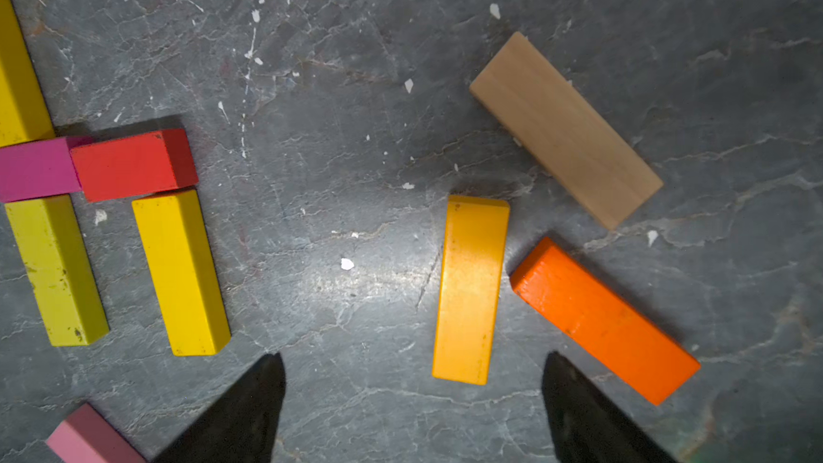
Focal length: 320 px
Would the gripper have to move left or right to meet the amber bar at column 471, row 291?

Right, no doubt.

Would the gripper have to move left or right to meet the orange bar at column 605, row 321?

Right, no doubt.

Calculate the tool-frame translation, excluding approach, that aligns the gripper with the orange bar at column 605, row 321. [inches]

You'd move 3.5 in right and 1.4 in down.

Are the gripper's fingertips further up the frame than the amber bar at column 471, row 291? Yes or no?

No.

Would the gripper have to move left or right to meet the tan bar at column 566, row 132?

Right, no doubt.

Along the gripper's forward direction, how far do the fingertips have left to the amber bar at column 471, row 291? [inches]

About 2.3 in along the axis.

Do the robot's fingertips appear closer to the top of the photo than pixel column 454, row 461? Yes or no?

Yes.

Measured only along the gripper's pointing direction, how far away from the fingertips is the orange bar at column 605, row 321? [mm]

49 mm more.

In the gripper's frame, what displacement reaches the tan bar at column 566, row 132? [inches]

Move 2.5 in right, 1.8 in up and 2.9 in forward.

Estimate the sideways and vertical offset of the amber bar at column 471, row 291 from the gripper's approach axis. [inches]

Move 0.9 in right and 1.0 in down.

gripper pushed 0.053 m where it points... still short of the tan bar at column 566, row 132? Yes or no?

Yes

